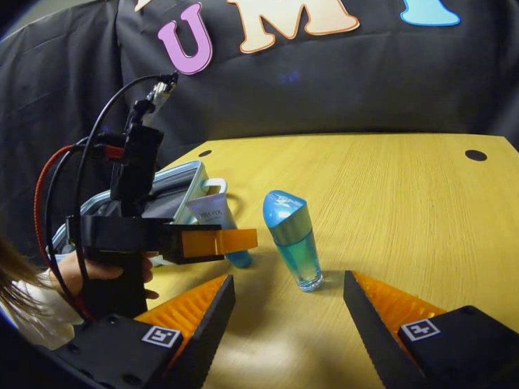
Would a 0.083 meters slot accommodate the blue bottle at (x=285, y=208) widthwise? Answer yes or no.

yes

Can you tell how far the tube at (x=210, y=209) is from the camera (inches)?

About 9.5 inches from the camera.

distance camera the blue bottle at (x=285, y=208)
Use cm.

17.0 centimeters.

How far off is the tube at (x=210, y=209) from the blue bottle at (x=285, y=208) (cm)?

The distance is about 11.0 centimeters.

